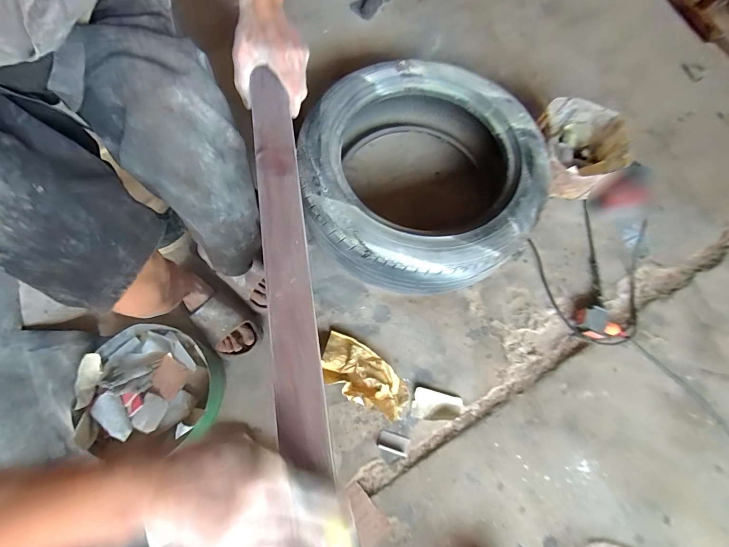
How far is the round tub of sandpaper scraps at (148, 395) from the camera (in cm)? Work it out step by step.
Edges: (74, 387), (225, 387)
Physical span: about 32.0 cm
Apparent span = 225 - 74 = 151 px
Focal length: about 370 px
Distance = focal length * physical span / apparent span = 370 * 32.0 / 151 = 78.4 cm
